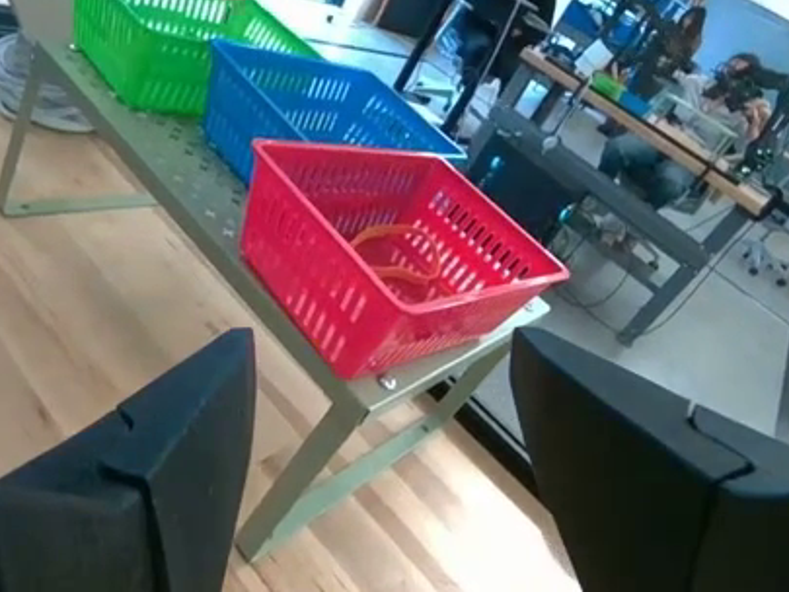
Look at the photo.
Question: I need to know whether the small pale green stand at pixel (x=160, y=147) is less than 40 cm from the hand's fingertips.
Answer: Yes.

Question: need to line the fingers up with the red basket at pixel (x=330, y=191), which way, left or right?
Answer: Looks like left.

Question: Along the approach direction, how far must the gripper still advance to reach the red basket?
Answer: 23 cm from the fingertips.

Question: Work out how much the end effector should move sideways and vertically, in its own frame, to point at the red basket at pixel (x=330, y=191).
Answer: It's 2 cm to the left and 4 cm down.

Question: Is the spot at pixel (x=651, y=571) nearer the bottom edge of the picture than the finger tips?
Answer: Yes.

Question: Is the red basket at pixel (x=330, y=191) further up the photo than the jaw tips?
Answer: Yes.

